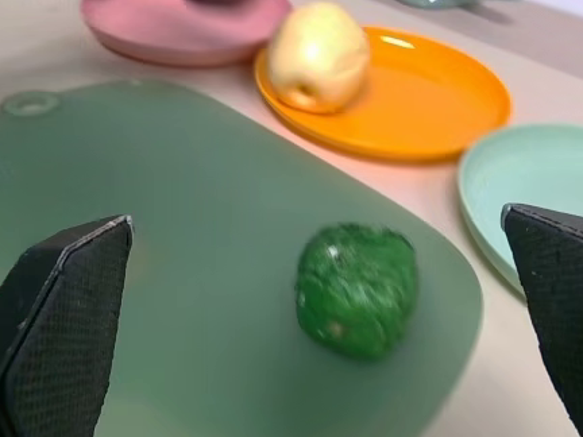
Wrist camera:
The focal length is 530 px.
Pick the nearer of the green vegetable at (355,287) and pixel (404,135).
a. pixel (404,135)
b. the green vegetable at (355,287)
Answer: b
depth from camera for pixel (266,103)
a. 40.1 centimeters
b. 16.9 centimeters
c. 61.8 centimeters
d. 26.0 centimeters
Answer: a
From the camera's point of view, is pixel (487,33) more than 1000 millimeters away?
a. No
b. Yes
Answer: a
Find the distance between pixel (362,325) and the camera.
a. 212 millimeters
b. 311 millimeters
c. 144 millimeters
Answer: a
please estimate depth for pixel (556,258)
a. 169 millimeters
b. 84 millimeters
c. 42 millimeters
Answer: b
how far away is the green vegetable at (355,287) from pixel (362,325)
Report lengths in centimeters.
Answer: 1.5 centimeters
